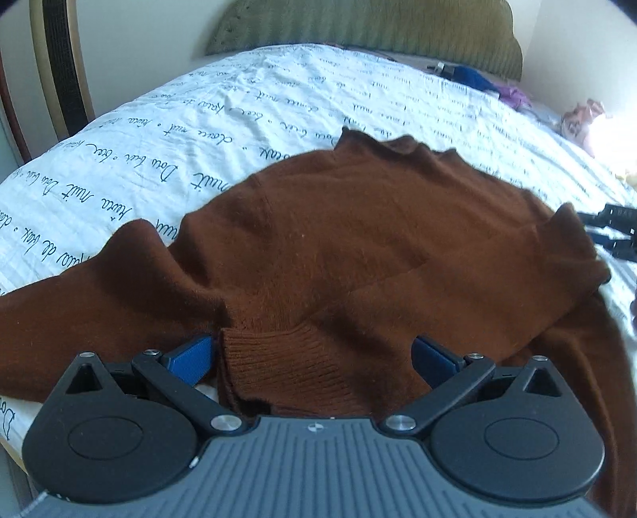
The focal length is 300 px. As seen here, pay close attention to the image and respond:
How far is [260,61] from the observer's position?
491mm

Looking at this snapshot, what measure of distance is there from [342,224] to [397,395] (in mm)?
133

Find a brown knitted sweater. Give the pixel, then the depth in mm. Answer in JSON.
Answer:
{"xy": [358, 238], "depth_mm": 222}

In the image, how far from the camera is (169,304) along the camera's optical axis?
15.9 centimetres

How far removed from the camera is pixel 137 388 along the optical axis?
0.262 feet

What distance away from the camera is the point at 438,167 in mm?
303

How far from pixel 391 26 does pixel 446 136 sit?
980 millimetres

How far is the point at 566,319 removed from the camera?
0.624 feet

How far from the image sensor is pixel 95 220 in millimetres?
212

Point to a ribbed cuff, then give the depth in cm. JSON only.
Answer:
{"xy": [287, 358], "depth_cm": 15.4}

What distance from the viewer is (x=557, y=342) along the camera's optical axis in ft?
0.58

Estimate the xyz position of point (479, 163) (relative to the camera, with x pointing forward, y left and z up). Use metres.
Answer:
(0.354, -0.235, 0.146)

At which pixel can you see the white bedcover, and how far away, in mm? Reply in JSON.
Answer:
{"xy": [238, 99], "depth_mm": 353}

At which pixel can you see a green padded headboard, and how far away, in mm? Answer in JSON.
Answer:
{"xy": [358, 36], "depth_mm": 912}

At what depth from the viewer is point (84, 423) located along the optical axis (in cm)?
4.7

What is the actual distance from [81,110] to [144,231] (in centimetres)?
74.9

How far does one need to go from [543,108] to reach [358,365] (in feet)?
6.01

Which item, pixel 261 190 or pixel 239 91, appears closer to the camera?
pixel 261 190

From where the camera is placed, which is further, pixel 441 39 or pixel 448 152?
pixel 441 39

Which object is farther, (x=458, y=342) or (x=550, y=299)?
(x=550, y=299)

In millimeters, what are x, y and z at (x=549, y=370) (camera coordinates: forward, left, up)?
(72, -80, -35)
